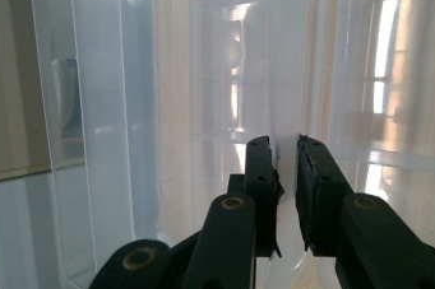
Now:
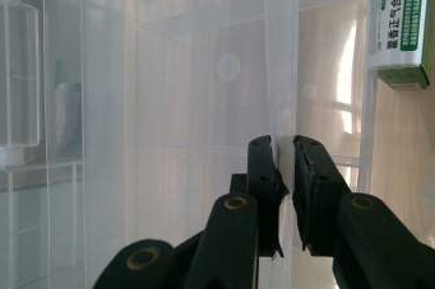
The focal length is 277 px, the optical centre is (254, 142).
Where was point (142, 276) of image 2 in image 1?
on the gripper
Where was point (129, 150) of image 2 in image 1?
[228, 157]
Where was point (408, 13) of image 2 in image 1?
out of view
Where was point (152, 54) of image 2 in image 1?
[266, 26]
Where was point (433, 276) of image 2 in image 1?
on the gripper
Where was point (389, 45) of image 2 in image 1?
out of view
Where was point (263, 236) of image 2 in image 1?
on the gripper
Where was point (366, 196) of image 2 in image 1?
on the gripper
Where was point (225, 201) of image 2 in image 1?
on the gripper
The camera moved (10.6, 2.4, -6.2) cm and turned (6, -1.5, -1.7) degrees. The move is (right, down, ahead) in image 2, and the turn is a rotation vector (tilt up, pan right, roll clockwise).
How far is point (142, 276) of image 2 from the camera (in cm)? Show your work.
In image 1: it moves with the camera, so can't triangulate
Estimated depth ≈ 5.2 cm
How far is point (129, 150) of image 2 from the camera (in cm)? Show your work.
In image 1: (228, 157)
Lens distortion: small
Corrected for the turn = (228, 157) rotated by (-6, 1.5, 1.7) degrees = (234, 186)
Shift in x = 234 − 129 = 105 px
Pixels from centre = 234 − 254 = -20 px
Depth = (focal length × move right − pixels from centre × move ahead) / shift = (277 × 10.6 − (-20) × (-6.2)) / 105 = (2936.2 − 124) / 105 = 2812.2 / 105 = 26.8 cm
